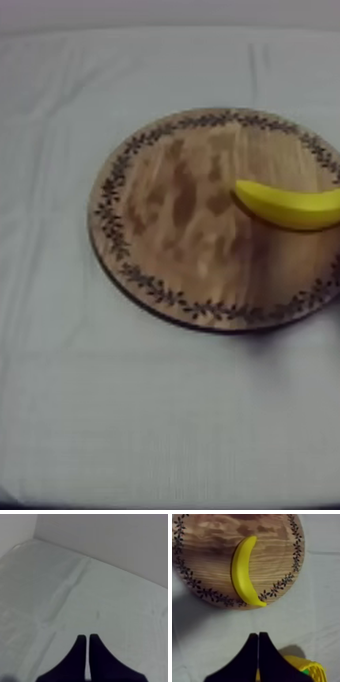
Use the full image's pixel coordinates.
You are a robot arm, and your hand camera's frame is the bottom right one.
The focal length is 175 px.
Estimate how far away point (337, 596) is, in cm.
47.5
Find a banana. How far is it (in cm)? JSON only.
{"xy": [242, 572], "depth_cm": 31.2}
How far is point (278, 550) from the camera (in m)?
0.378
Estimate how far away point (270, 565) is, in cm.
37.3
